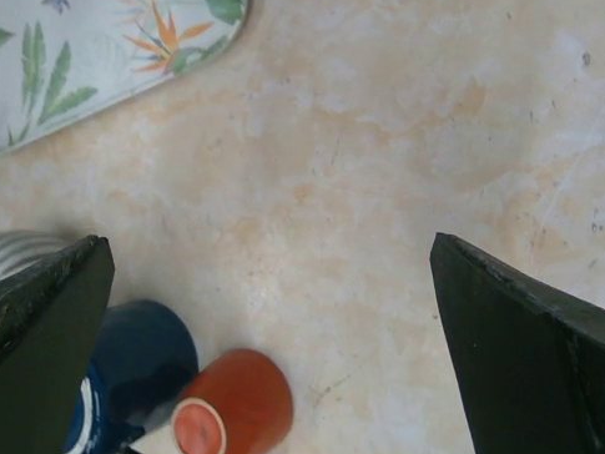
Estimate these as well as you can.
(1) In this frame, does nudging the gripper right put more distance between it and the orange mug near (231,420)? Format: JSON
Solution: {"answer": true}
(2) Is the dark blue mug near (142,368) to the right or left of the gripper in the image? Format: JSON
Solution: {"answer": "left"}
